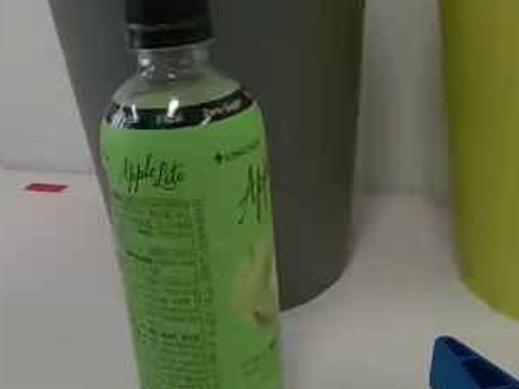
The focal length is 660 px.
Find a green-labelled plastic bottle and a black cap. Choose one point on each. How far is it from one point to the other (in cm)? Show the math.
Green-labelled plastic bottle: pixel (187, 164), depth: about 22.4 cm
Black cap: pixel (171, 10), depth: about 22.2 cm
Difference in the image plane: about 5.2 cm
Depth difference = 22.4 - 22.2 = 0.2 cm
Distance = sqrt(difference in the image plane^2 + depth difference^2) = sqrt(5.2^2 + 0.2^2) = 5.2 cm
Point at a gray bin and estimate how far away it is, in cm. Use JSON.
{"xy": [285, 7], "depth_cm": 33.0}
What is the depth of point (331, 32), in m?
0.353
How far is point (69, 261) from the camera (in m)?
0.494
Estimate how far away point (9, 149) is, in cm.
68.7
